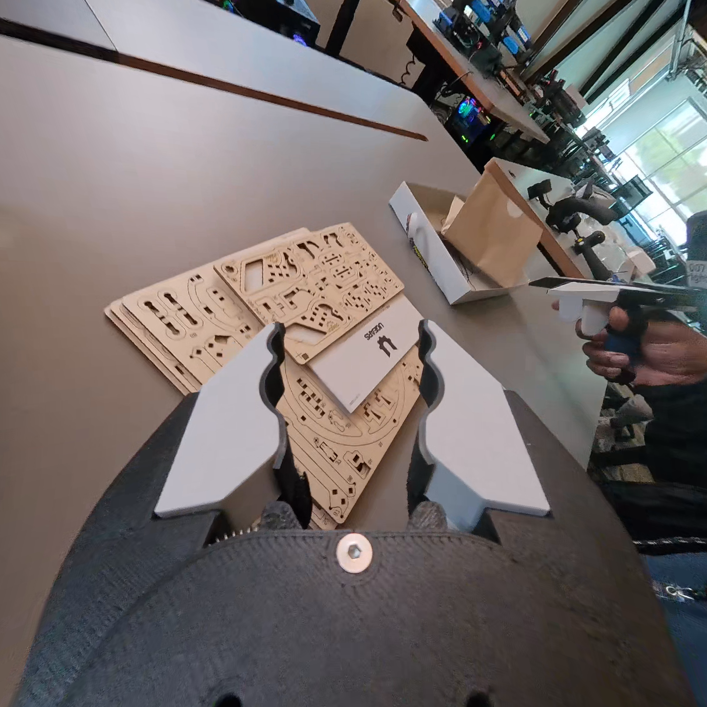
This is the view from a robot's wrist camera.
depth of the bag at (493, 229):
16.1 inches.
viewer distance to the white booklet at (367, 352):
9.5 inches.
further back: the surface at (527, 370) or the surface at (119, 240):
The surface at (527, 370).
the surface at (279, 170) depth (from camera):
12.1 inches.
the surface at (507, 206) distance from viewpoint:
16.1 inches.
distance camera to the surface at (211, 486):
2.6 inches.
